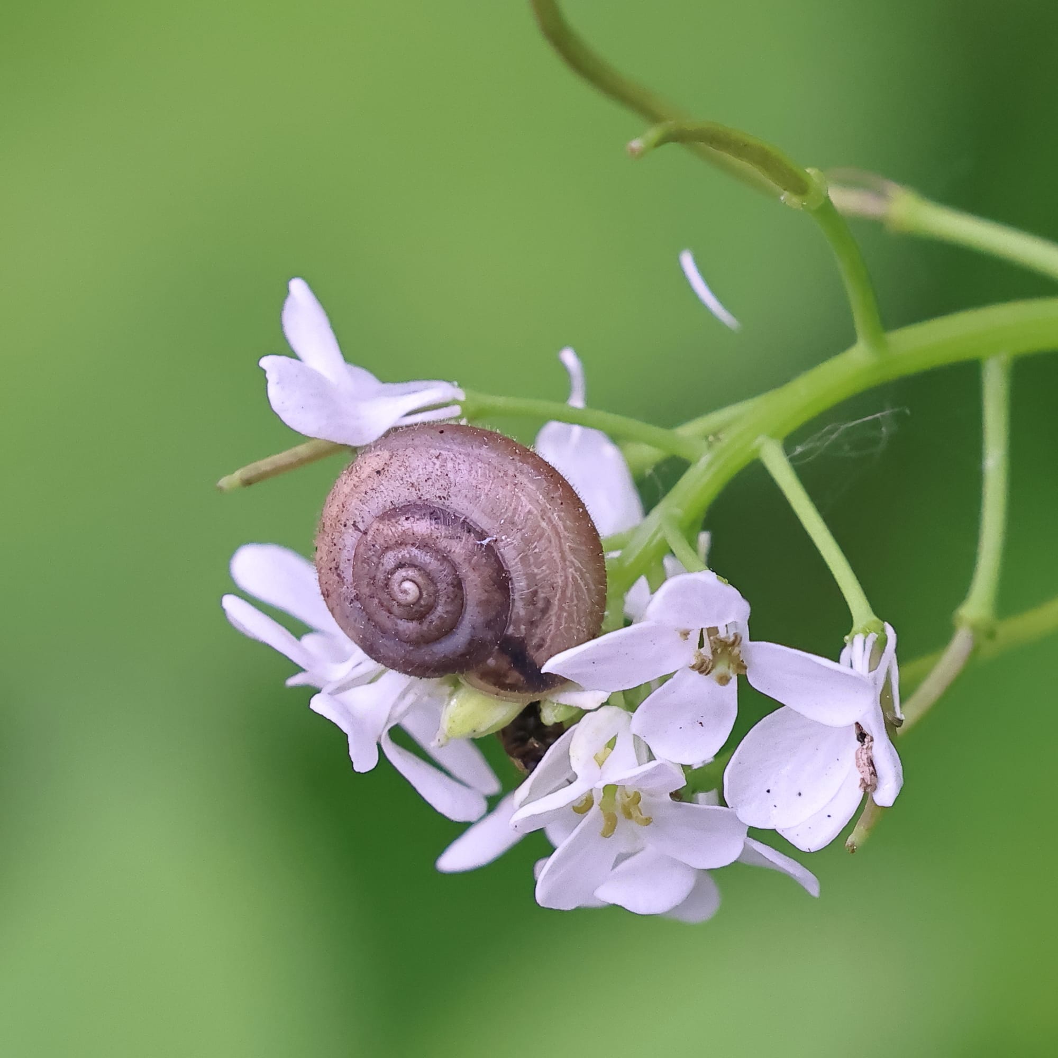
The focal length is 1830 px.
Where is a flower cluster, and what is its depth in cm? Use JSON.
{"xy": [609, 699], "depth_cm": 7.0}
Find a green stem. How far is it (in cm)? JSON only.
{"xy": [991, 497], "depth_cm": 7.6}
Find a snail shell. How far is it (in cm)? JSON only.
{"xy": [460, 558], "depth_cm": 6.5}
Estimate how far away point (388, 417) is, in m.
0.070
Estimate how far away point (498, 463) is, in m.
0.066
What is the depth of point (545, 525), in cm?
6.6
